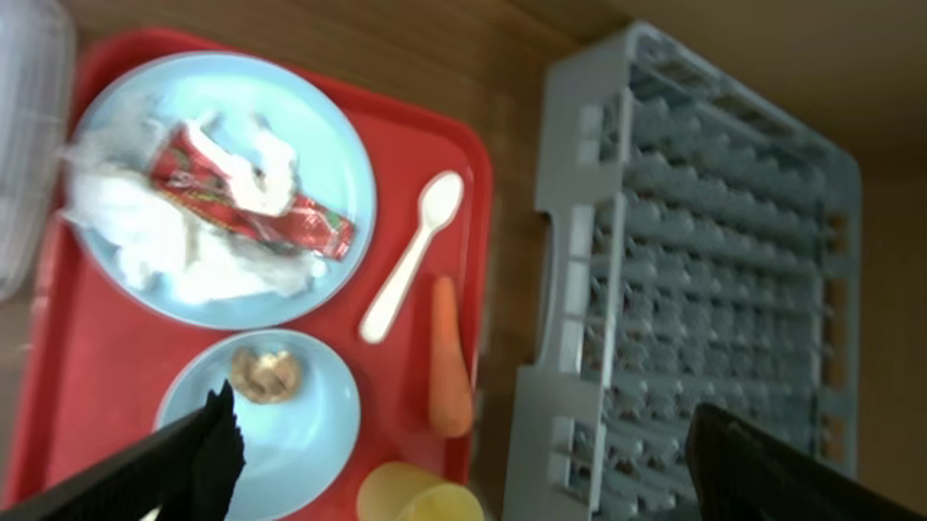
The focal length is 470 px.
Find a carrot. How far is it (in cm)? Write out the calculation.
Pixel: (449, 392)
Opposite edges: (451, 280), (451, 436)
Size in pixels = 436 - 280 = 156 px
True size: about 12.7 cm
Distance from the camera = focal length * true size / size in pixels = 470 * 12.7 / 156 = 38.3 cm
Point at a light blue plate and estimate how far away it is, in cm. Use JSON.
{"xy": [197, 81], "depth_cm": 31.5}
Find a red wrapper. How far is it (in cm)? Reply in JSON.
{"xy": [189, 178], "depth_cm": 29.7}
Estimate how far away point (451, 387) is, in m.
0.381
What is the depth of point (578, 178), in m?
0.428
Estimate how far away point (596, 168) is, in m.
0.413
